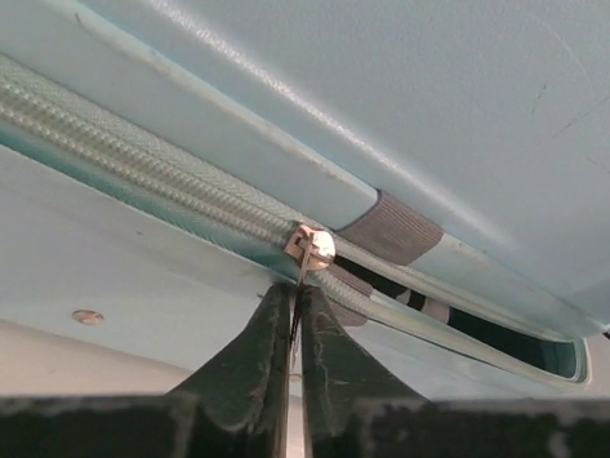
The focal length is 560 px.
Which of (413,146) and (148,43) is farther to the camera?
(413,146)

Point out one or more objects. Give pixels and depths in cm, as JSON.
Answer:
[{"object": "slider", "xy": [312, 245], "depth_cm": 14.0}, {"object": "pale blue luggage", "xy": [473, 62], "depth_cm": 11.2}]

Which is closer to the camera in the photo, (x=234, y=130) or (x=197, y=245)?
(x=234, y=130)

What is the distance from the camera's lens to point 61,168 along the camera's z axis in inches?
4.41

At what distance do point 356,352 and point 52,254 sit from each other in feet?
0.29

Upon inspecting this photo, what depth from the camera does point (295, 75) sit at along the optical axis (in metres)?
0.11

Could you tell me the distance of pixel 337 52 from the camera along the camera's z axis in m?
0.11

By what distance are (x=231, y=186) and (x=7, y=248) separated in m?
0.06

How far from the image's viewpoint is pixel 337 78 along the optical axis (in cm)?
11.1

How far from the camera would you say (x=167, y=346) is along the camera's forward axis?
7.89 inches

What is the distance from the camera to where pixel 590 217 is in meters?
0.17

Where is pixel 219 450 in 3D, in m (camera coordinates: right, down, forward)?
(-0.006, 0.017, 0.041)

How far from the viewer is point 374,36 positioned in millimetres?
104

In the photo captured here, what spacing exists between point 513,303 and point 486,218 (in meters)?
0.06

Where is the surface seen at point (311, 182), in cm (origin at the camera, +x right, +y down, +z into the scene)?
(0.1, -1.1, 13.1)

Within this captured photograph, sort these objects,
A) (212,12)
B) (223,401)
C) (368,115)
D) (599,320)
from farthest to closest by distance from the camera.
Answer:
1. (599,320)
2. (368,115)
3. (212,12)
4. (223,401)

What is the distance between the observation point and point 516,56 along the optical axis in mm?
113
